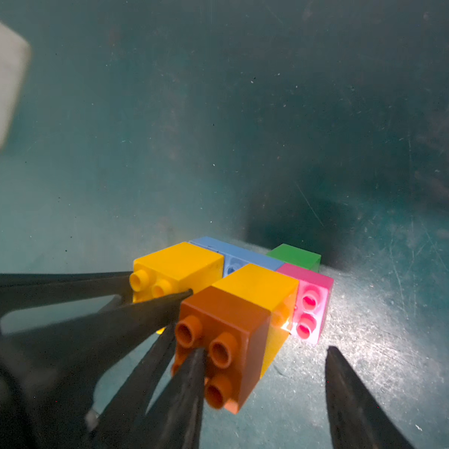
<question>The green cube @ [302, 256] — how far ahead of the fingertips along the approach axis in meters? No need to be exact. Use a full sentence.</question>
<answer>The remaining forward travel before the fingers are even with the green cube @ [302, 256] is 0.07 m.</answer>
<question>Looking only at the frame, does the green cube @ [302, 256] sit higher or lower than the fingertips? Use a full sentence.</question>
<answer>In the frame, the green cube @ [302, 256] appears higher than the fingertips.</answer>
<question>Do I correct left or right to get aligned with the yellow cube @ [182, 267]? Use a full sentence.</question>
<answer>With the gripper as reference, the yellow cube @ [182, 267] sits to the left.</answer>
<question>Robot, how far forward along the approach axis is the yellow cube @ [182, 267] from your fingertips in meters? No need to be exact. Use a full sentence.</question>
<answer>Along where the gripper points, the separation between its tips and the yellow cube @ [182, 267] is 0.04 m.</answer>
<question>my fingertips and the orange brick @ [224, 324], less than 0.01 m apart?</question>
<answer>no</answer>
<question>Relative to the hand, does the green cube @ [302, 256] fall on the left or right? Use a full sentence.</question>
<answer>With the gripper as reference, the green cube @ [302, 256] sits to the right.</answer>
